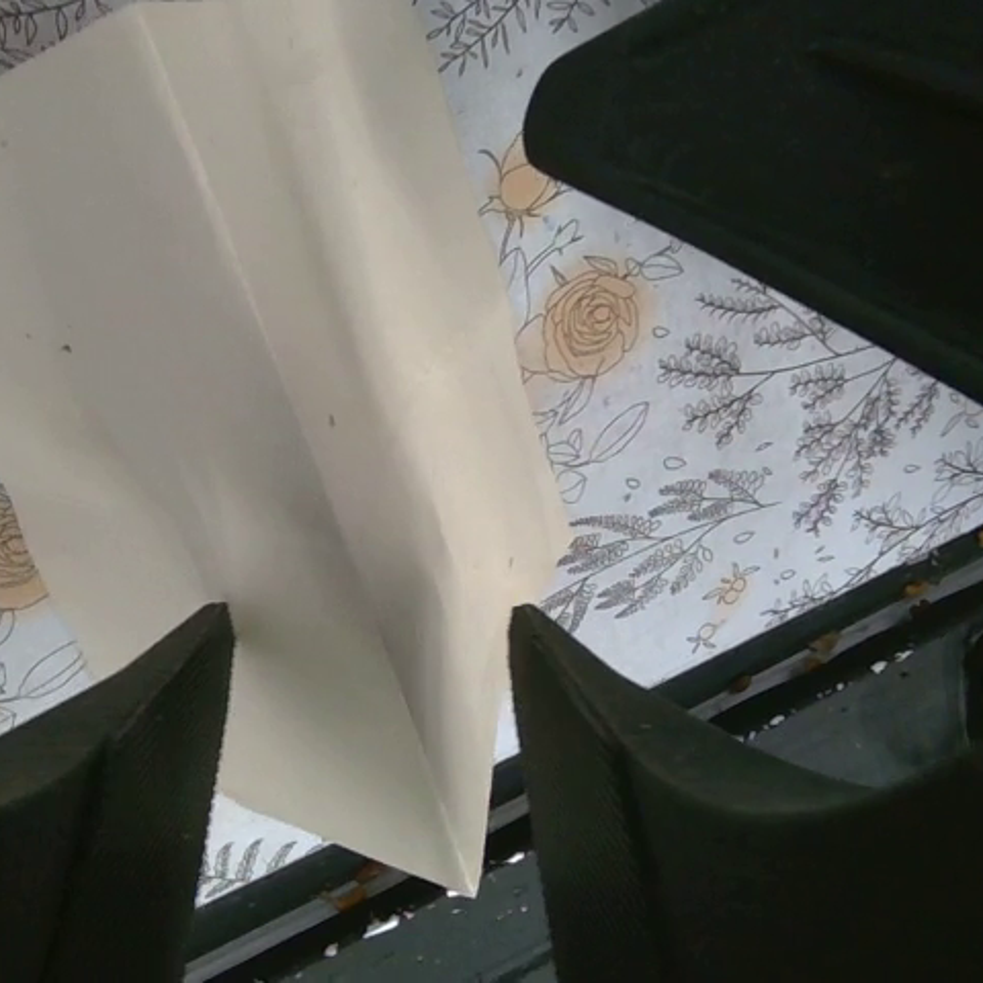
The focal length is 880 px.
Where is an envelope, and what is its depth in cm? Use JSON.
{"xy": [156, 250], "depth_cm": 11.8}
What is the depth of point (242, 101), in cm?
11.5
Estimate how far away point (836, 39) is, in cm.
9.0
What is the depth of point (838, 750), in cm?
29.7
